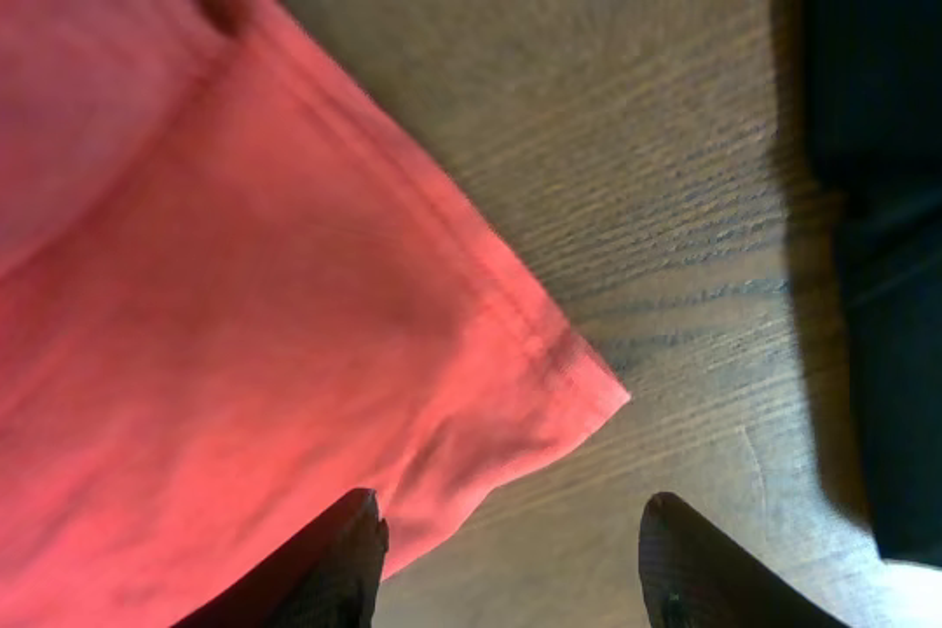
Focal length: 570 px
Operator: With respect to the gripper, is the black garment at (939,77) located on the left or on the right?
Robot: Right
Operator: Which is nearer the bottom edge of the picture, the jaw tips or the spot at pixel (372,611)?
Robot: The spot at pixel (372,611)
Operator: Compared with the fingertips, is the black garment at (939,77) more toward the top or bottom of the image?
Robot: Top
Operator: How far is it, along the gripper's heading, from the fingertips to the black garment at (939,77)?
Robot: 0.063 meters
